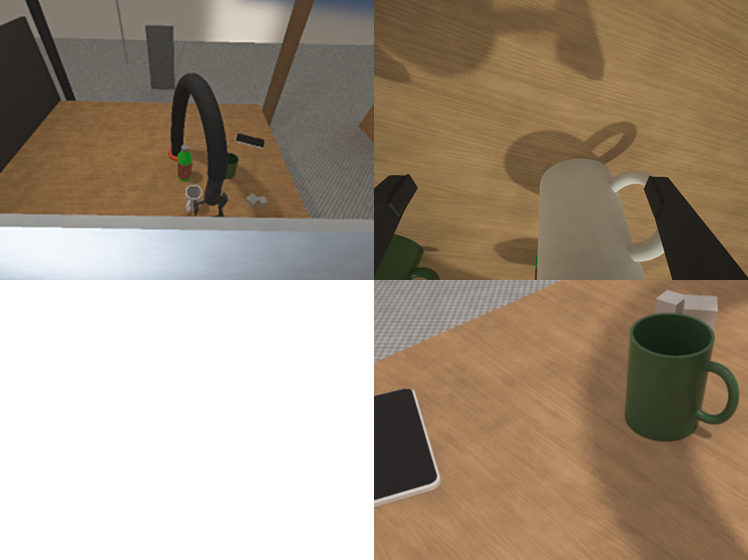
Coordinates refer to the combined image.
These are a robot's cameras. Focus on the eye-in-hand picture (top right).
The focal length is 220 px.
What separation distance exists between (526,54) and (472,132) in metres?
0.070

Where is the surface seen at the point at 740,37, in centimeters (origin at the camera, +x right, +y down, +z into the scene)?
(10.2, -5.9, 12.5)

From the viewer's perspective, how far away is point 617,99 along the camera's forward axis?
0.480 feet

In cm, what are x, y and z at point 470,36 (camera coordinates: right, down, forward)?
(-4.9, -5.6, 11.7)

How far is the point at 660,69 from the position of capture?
13.4 centimetres

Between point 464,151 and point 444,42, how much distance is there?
79 millimetres

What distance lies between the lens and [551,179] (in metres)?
0.173

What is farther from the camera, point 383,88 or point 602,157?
point 602,157

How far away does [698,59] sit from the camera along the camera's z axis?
0.433ft

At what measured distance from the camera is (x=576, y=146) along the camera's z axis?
0.170 m

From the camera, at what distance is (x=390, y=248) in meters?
0.227

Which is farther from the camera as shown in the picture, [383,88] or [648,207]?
[648,207]

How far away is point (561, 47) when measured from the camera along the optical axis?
4.86 inches

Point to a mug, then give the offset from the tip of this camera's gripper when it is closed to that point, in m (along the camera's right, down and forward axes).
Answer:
(589,224), offset (0.030, 0.033, 0.036)

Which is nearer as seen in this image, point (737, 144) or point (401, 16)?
point (401, 16)

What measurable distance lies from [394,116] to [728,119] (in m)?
0.235

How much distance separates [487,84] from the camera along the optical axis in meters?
0.135

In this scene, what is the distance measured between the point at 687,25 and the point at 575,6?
0.062 metres
